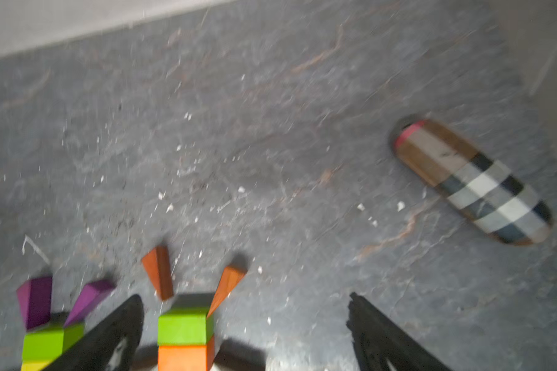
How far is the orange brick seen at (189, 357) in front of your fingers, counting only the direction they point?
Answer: 6.6 cm ahead.
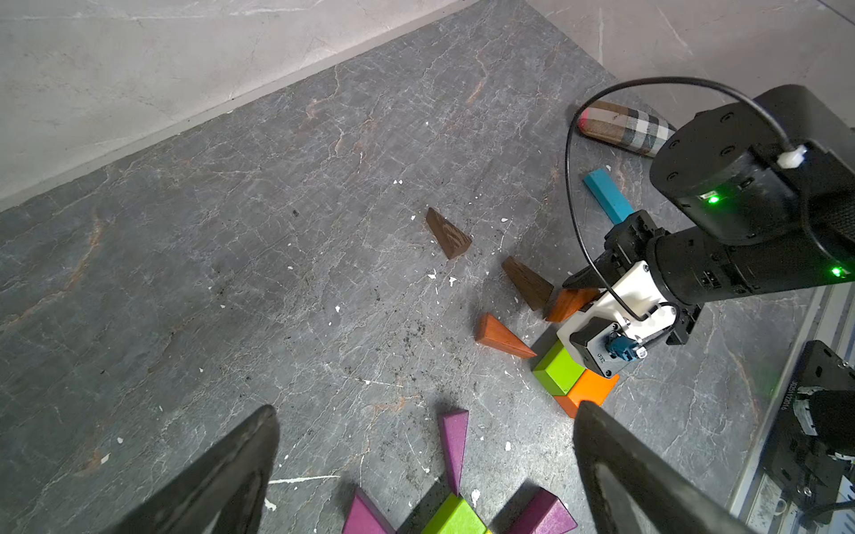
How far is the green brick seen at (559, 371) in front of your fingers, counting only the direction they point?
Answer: 15.8 cm ahead.
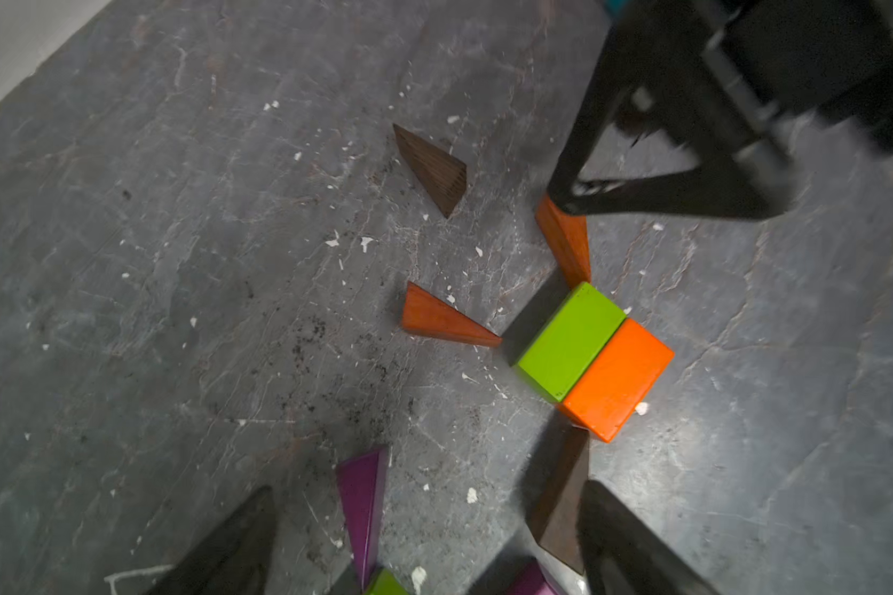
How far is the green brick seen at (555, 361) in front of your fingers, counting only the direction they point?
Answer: 9.8 cm ahead.
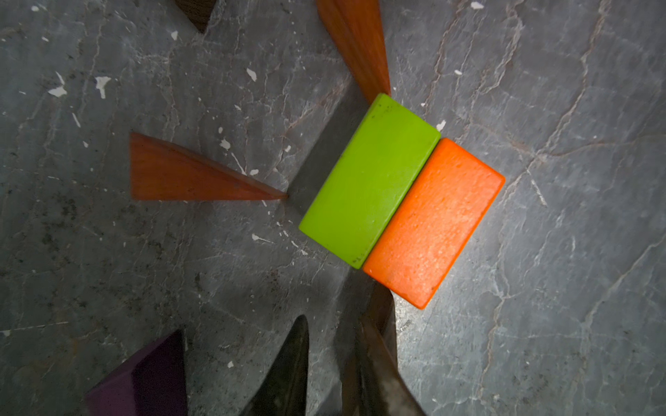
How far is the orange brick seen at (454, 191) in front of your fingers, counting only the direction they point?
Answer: 1.7 cm ahead.
